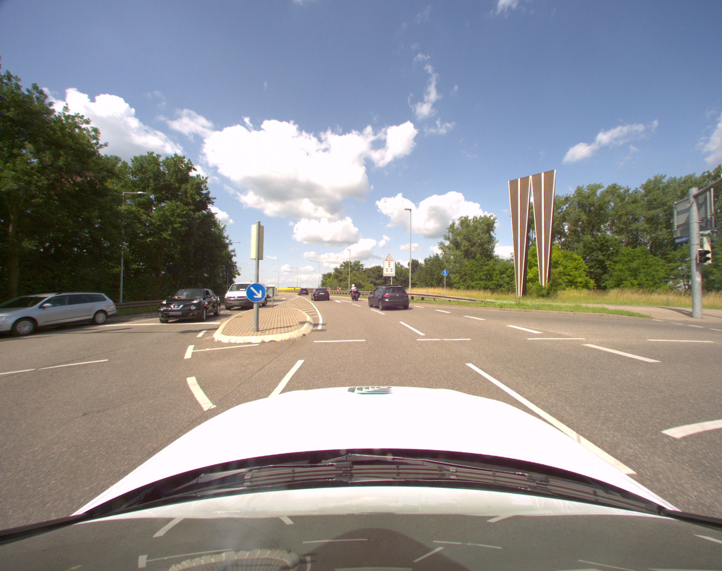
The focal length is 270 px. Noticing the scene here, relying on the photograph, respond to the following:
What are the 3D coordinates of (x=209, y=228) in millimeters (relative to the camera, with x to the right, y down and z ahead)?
(-17262, -6049, 29831)

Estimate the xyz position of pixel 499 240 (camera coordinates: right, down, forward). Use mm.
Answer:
(37810, -12097, 76357)

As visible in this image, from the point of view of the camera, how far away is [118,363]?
17.7ft

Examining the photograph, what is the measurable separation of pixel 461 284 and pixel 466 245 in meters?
11.6

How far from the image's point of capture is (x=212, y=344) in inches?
286

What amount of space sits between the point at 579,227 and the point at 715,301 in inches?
2509

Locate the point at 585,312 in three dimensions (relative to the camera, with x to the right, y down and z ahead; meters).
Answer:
(10.08, 1.31, 12.42)

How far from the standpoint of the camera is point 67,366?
5.25 metres

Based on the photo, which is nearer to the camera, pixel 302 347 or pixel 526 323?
pixel 302 347

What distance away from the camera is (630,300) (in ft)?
60.9

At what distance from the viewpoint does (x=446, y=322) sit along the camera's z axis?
10.6m

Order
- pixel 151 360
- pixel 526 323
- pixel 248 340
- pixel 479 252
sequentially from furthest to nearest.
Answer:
pixel 479 252 → pixel 526 323 → pixel 248 340 → pixel 151 360

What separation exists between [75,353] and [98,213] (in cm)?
1172

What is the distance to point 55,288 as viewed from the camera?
651 inches

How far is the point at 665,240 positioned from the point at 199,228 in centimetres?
9130

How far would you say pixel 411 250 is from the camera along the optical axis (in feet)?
81.8

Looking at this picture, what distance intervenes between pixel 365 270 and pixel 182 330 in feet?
214

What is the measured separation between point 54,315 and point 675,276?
81363 mm

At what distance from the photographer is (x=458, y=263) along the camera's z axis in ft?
257

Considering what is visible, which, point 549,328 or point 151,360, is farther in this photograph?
point 549,328

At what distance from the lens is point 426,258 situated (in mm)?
71378

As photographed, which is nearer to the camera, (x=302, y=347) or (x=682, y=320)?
(x=302, y=347)

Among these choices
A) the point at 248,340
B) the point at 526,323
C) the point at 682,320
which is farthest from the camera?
the point at 682,320
